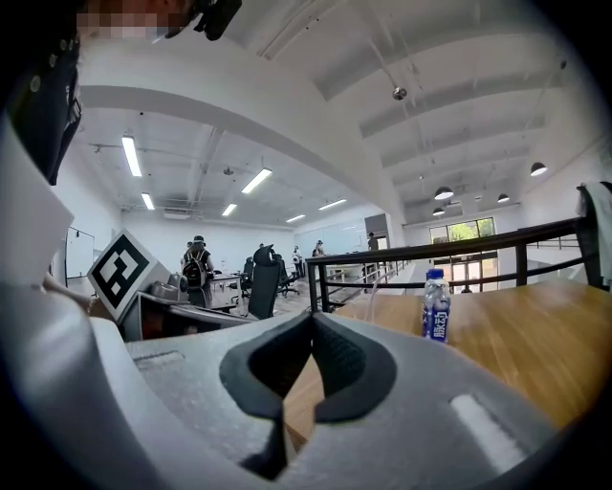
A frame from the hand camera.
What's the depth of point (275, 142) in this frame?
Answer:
1.32 m
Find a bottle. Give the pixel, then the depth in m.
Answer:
(435, 304), 0.27 m
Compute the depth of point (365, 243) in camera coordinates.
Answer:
5.72 m
